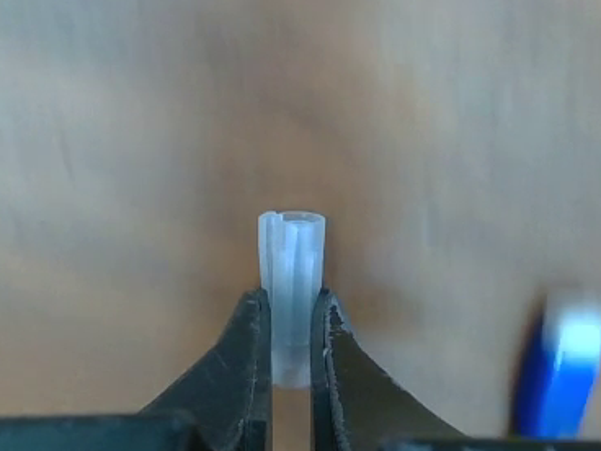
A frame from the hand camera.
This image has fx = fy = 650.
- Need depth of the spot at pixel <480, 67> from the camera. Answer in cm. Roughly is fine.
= 14
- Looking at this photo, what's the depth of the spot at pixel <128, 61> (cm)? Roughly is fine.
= 14
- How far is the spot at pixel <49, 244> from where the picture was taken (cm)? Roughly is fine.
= 15
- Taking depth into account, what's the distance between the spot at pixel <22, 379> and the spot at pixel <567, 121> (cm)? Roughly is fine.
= 14
